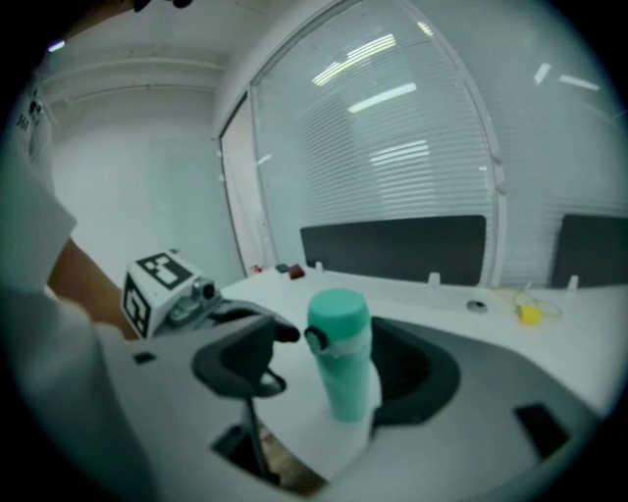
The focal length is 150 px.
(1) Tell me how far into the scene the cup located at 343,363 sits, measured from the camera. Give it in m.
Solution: It's about 0.117 metres away.
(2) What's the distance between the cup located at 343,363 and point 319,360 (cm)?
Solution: Around 2.5 centimetres, point to point.
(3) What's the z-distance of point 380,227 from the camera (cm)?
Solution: Around 52.8 centimetres.
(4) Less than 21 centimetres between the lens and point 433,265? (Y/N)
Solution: N
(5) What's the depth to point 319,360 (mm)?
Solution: It's roughly 126 millimetres from the lens.
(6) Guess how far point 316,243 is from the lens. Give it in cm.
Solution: Its depth is about 76.6 centimetres.
